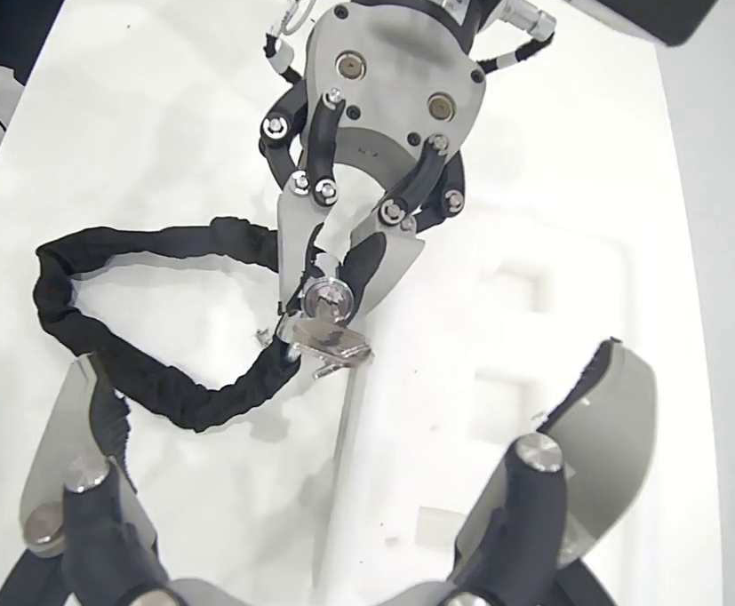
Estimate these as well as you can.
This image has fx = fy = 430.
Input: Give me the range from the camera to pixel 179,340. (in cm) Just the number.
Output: 29.2
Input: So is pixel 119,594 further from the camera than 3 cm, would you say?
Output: Yes.
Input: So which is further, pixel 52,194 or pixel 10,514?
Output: pixel 52,194
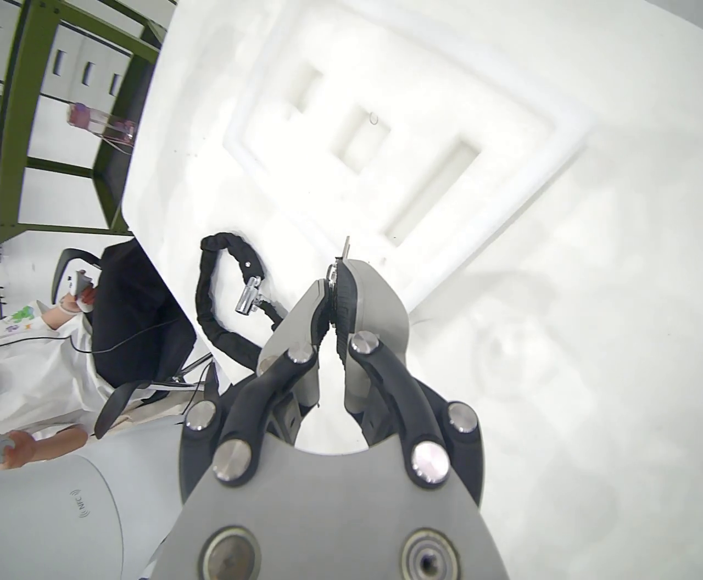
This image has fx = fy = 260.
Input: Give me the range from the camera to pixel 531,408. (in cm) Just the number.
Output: 21.2
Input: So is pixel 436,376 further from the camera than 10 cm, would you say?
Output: Yes.
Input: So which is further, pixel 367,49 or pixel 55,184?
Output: pixel 55,184
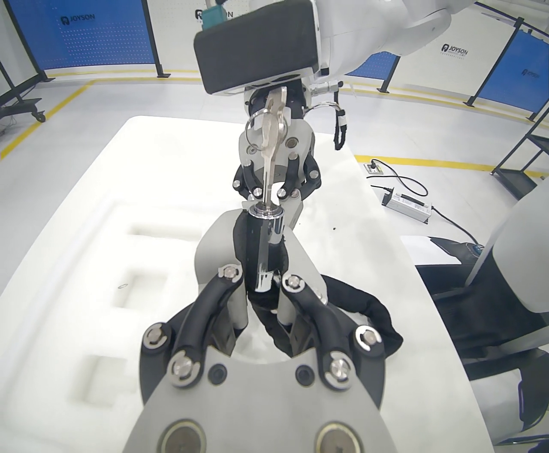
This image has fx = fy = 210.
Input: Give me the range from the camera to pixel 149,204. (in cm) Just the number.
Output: 30.6
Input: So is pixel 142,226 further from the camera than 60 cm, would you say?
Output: No.
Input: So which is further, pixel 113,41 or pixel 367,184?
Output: pixel 113,41
